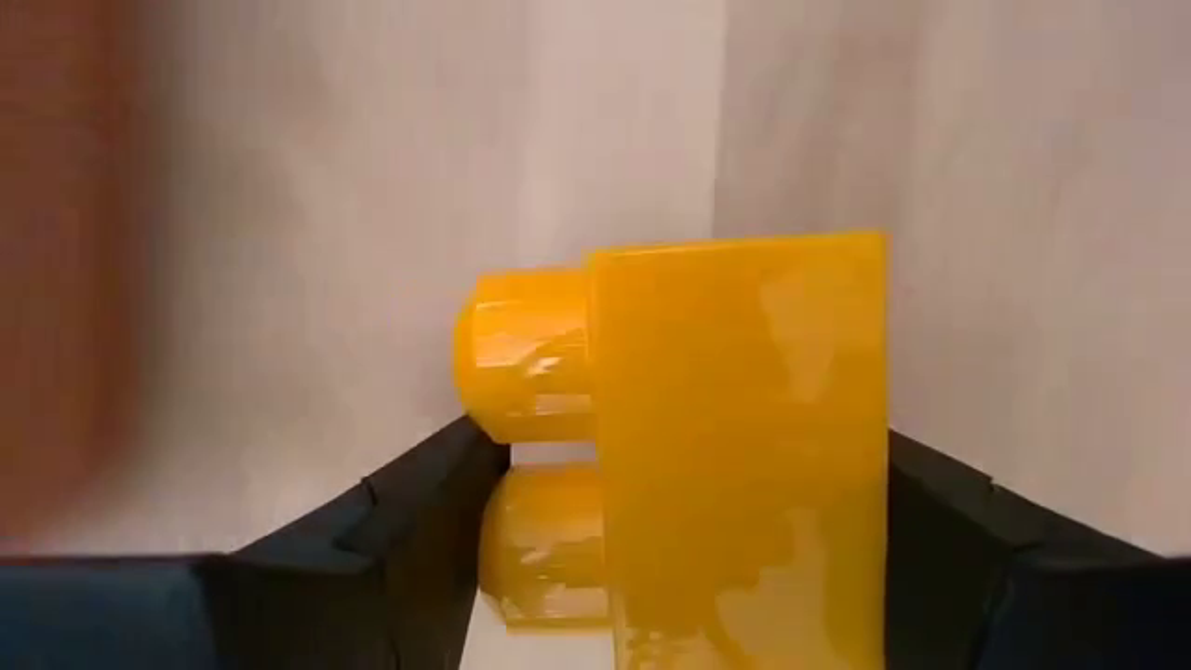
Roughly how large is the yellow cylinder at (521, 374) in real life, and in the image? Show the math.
Actual span ~ 2.4 cm
Endpoints: (517, 273), (525, 440)
Span in the image = sqrt((525 - 517)**2 + (440 - 273)**2) = 167 px
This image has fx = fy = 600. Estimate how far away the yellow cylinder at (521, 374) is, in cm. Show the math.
Distance from the camera = focal length * actual span / span in the image = 600 * 2.4 / 167 = 8.6 cm
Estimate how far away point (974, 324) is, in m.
0.138
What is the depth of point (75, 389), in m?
0.128
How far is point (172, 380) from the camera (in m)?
0.143
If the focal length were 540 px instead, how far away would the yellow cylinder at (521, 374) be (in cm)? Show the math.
Distance from the camera = focal length * actual span / span in the image = 540 * 2.4 / 167 = 7.8 cm
